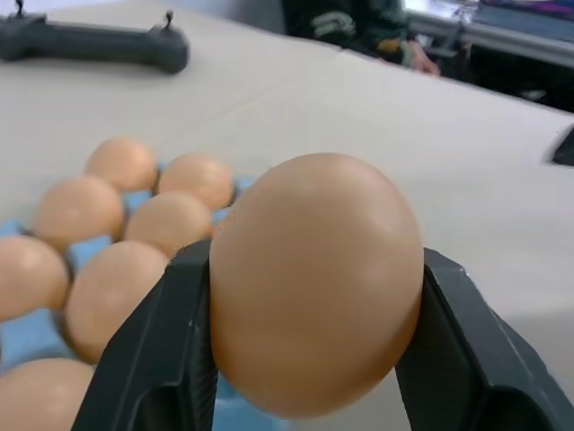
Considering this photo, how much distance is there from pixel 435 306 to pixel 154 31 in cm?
52.4

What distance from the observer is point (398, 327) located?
7.7 cm

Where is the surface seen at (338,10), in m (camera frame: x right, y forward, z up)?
(0.116, 1.015, 0.470)

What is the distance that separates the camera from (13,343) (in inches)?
5.61

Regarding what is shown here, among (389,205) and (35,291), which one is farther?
(35,291)

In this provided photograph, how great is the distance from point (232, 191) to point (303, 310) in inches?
7.29

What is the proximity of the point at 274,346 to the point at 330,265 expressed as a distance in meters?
0.016

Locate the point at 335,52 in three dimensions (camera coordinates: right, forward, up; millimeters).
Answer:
(74, 693, 256)

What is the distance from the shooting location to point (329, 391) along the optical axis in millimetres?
75

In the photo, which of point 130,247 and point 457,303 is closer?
point 457,303

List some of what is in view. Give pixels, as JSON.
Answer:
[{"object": "person", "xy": [345, 5]}]

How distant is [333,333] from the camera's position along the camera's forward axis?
0.073 m

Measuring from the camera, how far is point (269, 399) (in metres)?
0.077

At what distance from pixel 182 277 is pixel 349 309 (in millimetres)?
30

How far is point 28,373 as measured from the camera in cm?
12.7

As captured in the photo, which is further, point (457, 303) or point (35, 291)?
point (35, 291)

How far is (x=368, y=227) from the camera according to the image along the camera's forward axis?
76 mm

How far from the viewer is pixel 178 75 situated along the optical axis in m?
0.503
